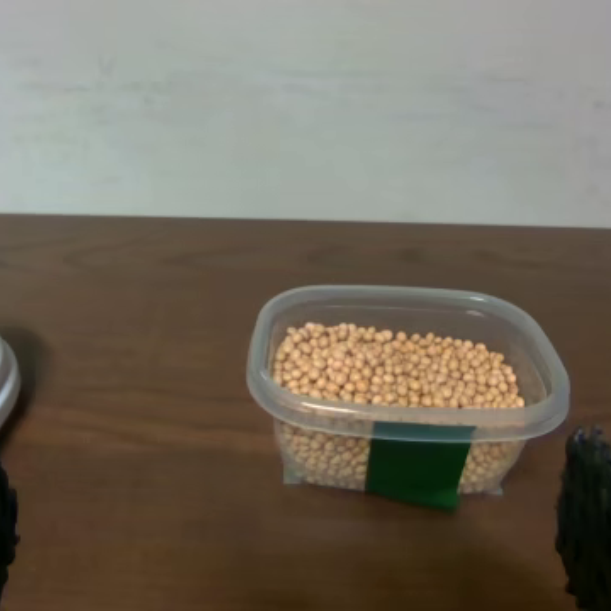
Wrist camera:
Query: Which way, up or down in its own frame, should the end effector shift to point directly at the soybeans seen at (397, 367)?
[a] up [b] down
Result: [b] down
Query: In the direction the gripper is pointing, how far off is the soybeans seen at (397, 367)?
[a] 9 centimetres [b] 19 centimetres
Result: [b] 19 centimetres
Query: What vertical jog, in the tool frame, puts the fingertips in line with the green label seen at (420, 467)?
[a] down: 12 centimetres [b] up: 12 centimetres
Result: [a] down: 12 centimetres
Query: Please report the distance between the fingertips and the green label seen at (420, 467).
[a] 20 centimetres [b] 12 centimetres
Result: [a] 20 centimetres
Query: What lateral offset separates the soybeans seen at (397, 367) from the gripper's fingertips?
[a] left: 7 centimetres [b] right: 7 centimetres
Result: [b] right: 7 centimetres
